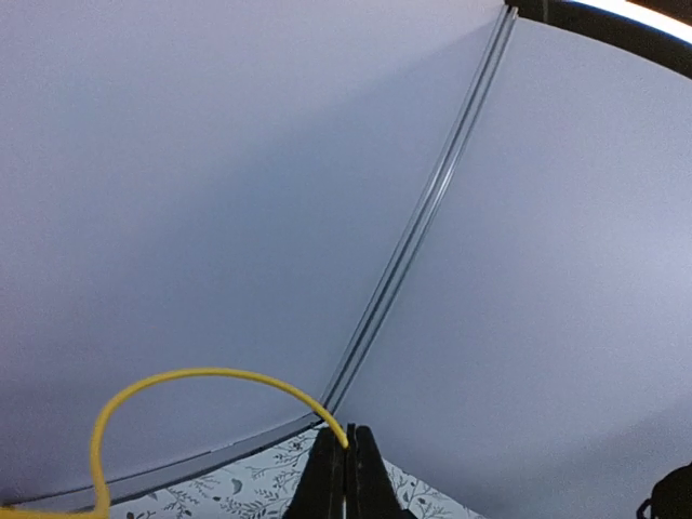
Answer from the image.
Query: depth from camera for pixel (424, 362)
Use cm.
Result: approx. 62.6 cm
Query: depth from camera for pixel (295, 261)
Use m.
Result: approx. 0.407 m
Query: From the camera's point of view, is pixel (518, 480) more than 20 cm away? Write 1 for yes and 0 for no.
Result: 1
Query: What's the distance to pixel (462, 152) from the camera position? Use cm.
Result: approx. 65.6 cm
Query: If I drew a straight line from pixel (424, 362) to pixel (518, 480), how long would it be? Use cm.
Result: approx. 28.5 cm
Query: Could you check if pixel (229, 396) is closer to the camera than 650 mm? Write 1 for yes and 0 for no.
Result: 1
